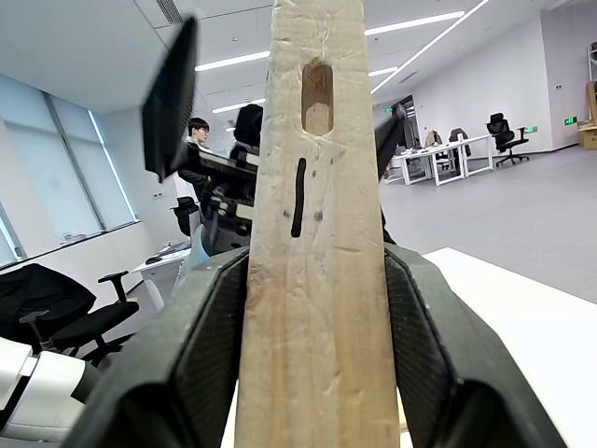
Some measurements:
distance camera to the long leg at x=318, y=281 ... 3 inches
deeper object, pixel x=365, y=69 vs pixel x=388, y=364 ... pixel x=365, y=69
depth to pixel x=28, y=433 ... 9 inches
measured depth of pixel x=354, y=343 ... 3 inches
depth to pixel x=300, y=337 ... 3 inches
